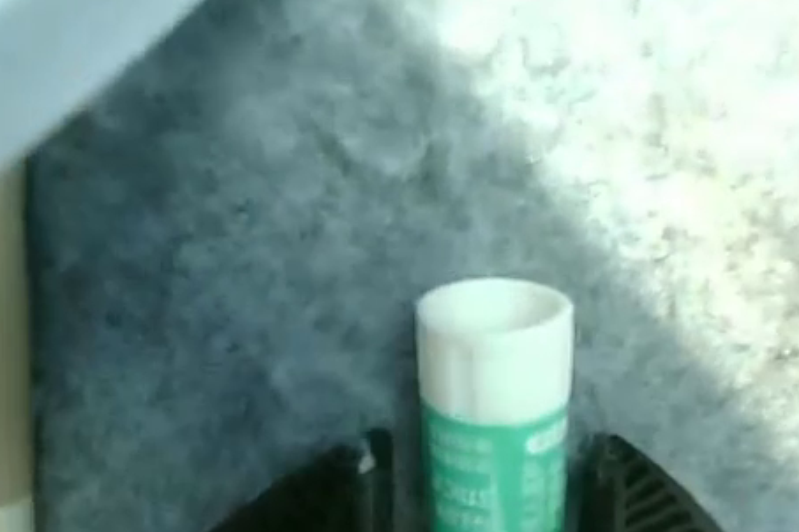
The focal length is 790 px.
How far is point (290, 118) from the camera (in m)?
0.102
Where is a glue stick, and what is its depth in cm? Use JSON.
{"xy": [491, 335], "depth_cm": 9.7}
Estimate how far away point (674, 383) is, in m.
0.115
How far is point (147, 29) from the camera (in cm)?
7.5
